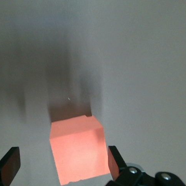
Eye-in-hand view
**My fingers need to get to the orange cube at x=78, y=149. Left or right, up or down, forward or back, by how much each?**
1.6 centimetres to the right, 0.7 centimetres down and 1.1 centimetres forward.

